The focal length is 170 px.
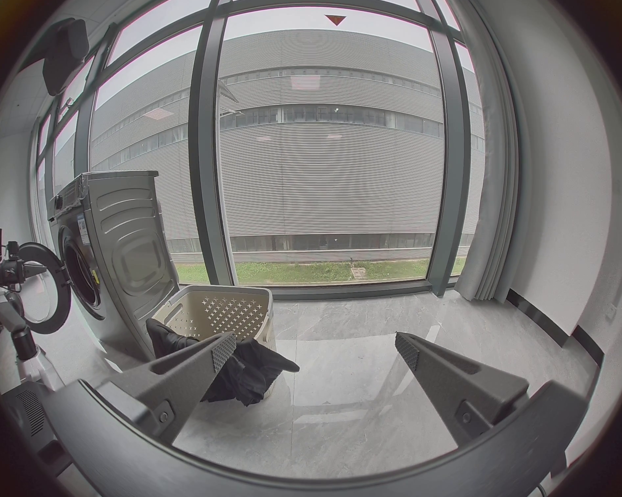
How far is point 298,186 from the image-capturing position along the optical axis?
930mm

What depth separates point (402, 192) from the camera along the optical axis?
0.954 m

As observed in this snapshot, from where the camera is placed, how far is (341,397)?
506 millimetres

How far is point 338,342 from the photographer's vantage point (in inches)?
30.14

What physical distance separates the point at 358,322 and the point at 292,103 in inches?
49.40

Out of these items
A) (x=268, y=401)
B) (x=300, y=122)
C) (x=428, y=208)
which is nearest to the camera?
(x=268, y=401)

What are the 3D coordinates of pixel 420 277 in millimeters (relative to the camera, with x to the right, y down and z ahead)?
(834, 220, 1171)

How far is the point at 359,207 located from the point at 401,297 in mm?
678

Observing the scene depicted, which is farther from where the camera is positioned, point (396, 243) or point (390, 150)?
point (396, 243)

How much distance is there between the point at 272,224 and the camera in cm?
100.1

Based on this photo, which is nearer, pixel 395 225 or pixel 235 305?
pixel 235 305

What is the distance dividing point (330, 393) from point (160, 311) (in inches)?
26.47

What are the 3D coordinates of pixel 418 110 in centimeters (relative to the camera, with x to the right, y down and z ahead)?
(65.5, -84.2, 76.2)

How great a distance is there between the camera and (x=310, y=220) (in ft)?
3.290

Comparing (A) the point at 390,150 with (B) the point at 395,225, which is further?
(B) the point at 395,225

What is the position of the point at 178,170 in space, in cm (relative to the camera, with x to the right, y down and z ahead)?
(-81.0, -47.8, 83.3)

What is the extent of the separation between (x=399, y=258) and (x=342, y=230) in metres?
0.460

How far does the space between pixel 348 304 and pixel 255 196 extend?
2.841 feet

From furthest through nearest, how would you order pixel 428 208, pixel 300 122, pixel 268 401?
pixel 428 208 > pixel 300 122 > pixel 268 401

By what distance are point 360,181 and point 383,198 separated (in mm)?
177

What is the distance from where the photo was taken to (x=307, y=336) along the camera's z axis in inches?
31.80

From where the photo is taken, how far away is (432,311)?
0.909 metres

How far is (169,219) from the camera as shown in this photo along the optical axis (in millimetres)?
940
